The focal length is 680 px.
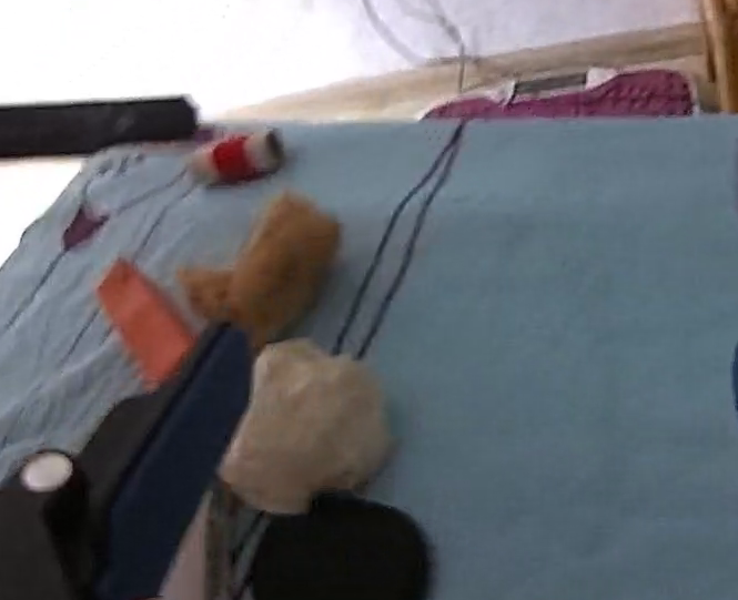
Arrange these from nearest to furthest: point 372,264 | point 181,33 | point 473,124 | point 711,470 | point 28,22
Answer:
point 711,470
point 372,264
point 473,124
point 181,33
point 28,22

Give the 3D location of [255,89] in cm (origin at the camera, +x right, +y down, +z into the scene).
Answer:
(-34.0, -59.4, 189.8)

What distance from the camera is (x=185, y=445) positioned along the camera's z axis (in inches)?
3.86

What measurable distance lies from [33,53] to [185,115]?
231.2cm

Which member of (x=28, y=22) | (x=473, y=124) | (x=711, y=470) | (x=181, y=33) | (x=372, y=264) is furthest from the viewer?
(x=28, y=22)

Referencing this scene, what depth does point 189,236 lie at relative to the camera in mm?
356

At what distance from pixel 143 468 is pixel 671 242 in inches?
7.86

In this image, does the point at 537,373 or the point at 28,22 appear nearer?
the point at 537,373

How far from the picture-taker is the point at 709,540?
0.530 ft

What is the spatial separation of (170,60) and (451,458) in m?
1.977

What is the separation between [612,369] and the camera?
0.208 m

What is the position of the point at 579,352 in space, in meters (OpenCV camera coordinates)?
(0.068, 0.018, 0.218)

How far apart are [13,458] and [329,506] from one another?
0.606 ft

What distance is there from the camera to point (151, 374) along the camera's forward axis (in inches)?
10.37

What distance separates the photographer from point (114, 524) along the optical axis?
0.257ft

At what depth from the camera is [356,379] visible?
0.219 metres

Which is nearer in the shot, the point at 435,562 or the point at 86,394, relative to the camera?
the point at 435,562

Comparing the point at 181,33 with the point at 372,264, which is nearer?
the point at 372,264

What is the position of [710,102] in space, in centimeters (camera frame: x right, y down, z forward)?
(69.1, -38.7, 121.8)

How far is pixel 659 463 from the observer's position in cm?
18.2

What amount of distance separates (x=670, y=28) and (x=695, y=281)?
144.3 centimetres

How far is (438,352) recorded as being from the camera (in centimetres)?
24.3

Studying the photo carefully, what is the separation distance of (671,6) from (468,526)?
150.3 centimetres
